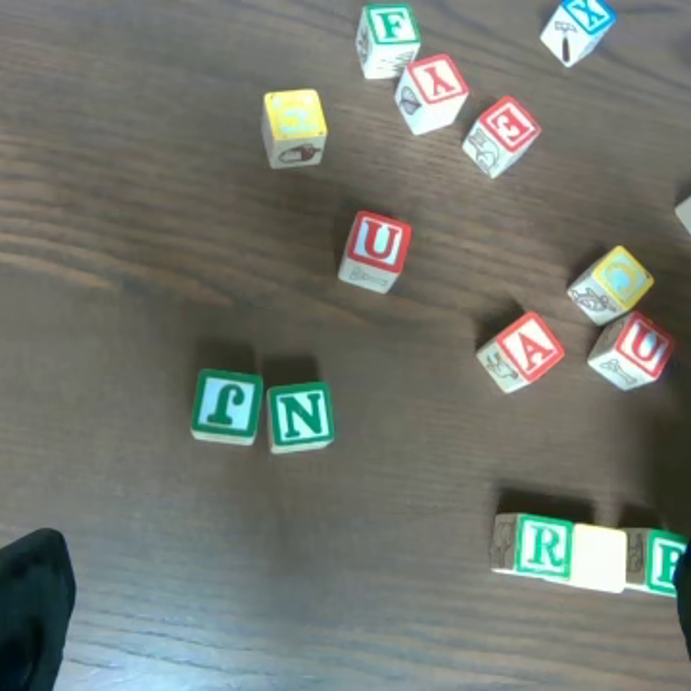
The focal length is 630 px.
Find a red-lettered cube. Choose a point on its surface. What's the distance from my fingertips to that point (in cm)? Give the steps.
Where the fingertips would meet: at (362, 567), depth ~ 9.5 cm
Red-lettered cube: at (524, 352), depth ~ 33.2 cm
Forward = object depth - fingertip depth = 33.2 - 9.5 = 23.7 cm
Right of the fingertips ~ 8.4 cm
Down from the fingertips ~ -3.1 cm
Straight-line distance = sqrt(forward**2 + right**2 + down**2) = sqrt(23.7**2 + 8.4**2 + (-3.1)**2) = 25.3 cm
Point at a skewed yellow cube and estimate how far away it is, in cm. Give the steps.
Position in the image: (294, 121)
Opposite edges: (295, 91), (295, 166)
Span in pixels = 166 - 91 = 75 px
Physical span ~ 4.0 cm
Depth = focal length * physical span / span in pixels = 630 * 4.0 / 75 = 33.6 cm
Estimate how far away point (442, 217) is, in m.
0.379
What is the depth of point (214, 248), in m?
0.344
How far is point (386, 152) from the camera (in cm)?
38.3
